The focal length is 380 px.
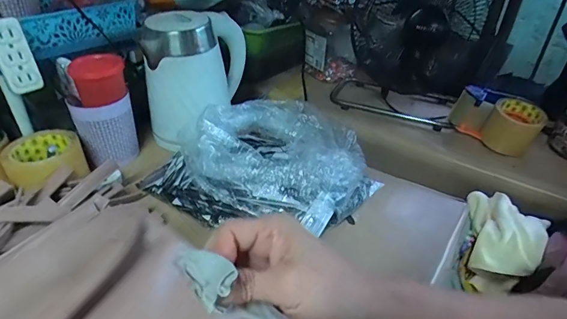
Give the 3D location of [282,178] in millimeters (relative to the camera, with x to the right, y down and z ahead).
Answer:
(-1, 24, 471)

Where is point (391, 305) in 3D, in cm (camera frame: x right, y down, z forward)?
(7.5, 10.2, 26.7)

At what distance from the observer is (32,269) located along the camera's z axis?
357 millimetres

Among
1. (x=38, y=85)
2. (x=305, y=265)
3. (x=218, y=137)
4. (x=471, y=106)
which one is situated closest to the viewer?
(x=305, y=265)

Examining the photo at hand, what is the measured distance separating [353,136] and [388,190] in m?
0.140

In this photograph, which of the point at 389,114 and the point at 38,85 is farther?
the point at 389,114

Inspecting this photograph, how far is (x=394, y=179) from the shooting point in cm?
65.2

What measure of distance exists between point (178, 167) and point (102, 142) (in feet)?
0.515

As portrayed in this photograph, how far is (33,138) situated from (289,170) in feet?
1.351

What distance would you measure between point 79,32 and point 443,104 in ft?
2.594

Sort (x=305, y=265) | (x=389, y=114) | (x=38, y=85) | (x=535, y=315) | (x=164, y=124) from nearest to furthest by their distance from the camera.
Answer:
(x=305, y=265) → (x=535, y=315) → (x=38, y=85) → (x=164, y=124) → (x=389, y=114)

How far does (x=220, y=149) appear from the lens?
1.637ft

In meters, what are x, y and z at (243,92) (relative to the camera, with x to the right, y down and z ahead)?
(-0.105, -0.177, 1.006)

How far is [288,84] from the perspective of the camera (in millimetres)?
974

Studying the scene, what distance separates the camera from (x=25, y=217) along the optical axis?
45.9 centimetres

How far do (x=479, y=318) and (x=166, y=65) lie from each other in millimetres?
533

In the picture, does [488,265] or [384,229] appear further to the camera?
[384,229]

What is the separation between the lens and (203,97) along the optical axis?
2.099 ft

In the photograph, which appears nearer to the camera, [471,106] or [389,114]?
[471,106]

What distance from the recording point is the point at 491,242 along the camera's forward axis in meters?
0.524

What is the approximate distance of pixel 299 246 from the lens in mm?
269

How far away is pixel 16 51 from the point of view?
0.534m

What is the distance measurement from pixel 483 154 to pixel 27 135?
82.9cm
